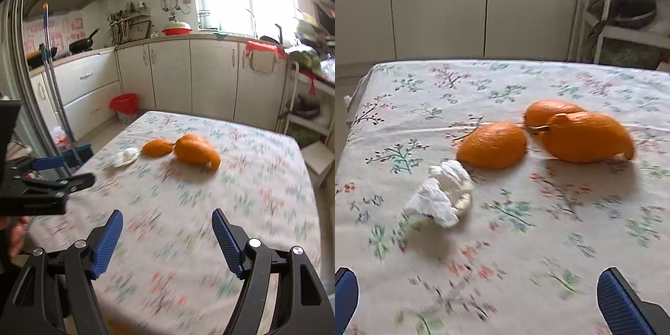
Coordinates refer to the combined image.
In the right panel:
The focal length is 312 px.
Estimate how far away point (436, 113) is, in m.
0.321
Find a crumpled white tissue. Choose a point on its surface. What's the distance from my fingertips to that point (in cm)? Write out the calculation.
Where the fingertips would meet: at (475, 266), depth ~ 13.1 cm
Crumpled white tissue: at (442, 195), depth ~ 22.0 cm
Forward = object depth - fingertip depth = 22.0 - 13.1 = 8.9 cm
Right of the fingertips ~ -2.4 cm
Down from the fingertips ~ -2.8 cm
Distance = sqrt(forward**2 + right**2 + down**2) = sqrt(8.9**2 + (-2.4)**2 + (-2.8)**2) = 9.6 cm
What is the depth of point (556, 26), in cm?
113.8
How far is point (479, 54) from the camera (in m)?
1.228
